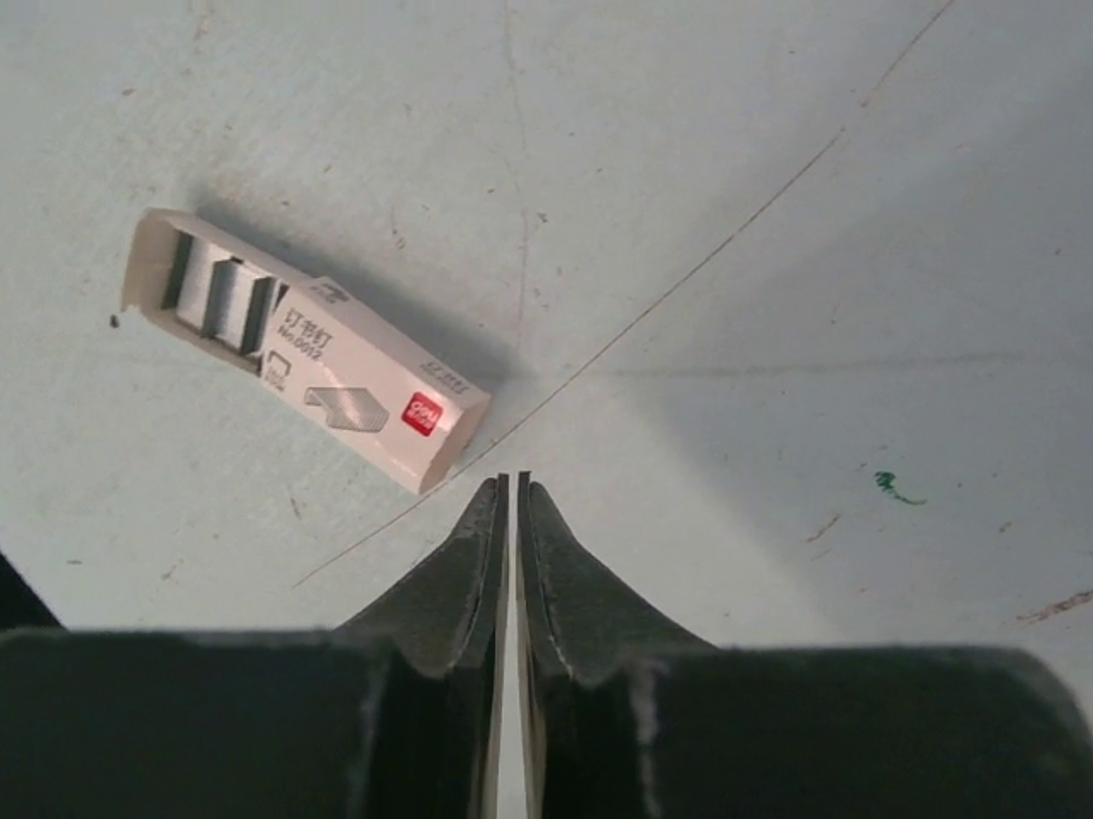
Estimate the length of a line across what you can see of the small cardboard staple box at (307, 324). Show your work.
Actual size ≈ 3.2 cm
Endpoints: (268, 387), (335, 282)
Size in pixels = √((335 - 268)² + (387 - 282)²) = 125 px
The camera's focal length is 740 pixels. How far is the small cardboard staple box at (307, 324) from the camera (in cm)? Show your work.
Depth = focal length · actual size / size in pixels = 740 · 3.2 / 125 = 18.9 cm
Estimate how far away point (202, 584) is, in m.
0.24
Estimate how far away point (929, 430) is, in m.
0.16
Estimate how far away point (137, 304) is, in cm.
19.8
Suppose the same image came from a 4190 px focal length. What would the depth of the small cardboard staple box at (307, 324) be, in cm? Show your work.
Depth = focal length · actual size / size in pixels = 4190 · 3.2 / 125 = 107.3 cm
